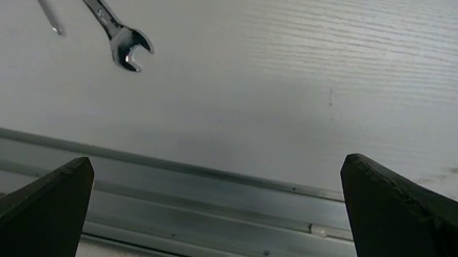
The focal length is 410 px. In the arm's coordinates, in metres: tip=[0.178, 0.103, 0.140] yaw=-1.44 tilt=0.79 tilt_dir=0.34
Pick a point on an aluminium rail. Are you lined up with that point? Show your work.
Aluminium rail: pixel (140, 198)
Where the gripper would land if lowered vertically: (256, 118)
Gap right in the picture ≈ -0.091 m
Gap up in the picture ≈ -0.065 m
Picture right, in the arm's axes = (cos(yaw), sin(yaw)) = (cos(-1.44), sin(-1.44)) = (0.130, -0.991)
Picture up, in the arm's axes = (-sin(yaw), cos(yaw)) = (0.991, 0.130)
Move = gap right × picture right + gap up × picture up = -0.091 × (0.130, -0.991) + (-0.065) × (0.991, 0.130) = (-0.076, 0.082) m
New position = tip + move = (0.178, 0.103) + (-0.076, 0.082) = (0.102, 0.185) m
Length of the move = √((-0.076)² + 0.082²) = 0.112 m
Lined up (within 0.02 m)? 0.112 ≥ 0.02, so no
